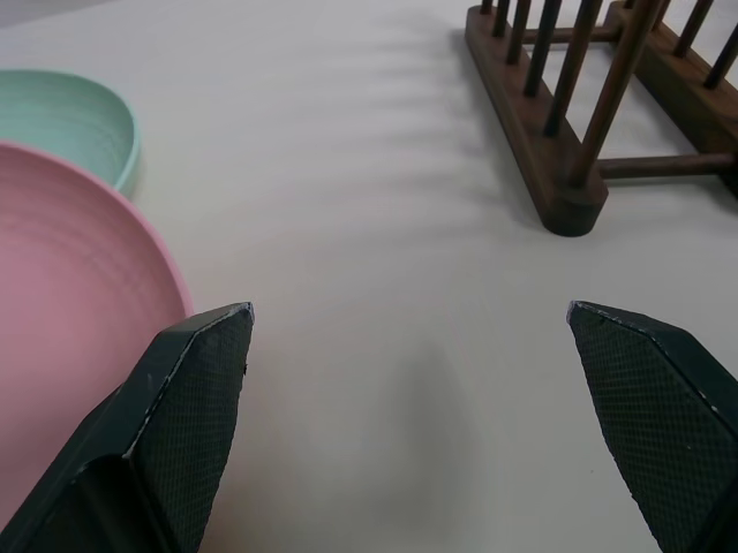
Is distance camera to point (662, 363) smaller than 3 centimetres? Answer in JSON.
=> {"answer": false}
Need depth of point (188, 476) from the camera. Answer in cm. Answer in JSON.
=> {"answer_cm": 6.8}
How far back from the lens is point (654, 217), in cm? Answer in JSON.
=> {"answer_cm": 19.5}
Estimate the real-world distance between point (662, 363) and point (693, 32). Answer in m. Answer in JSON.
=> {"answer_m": 0.275}
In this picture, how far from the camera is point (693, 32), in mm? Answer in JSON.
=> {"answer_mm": 254}
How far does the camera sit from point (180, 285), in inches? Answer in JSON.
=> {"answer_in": 4.9}
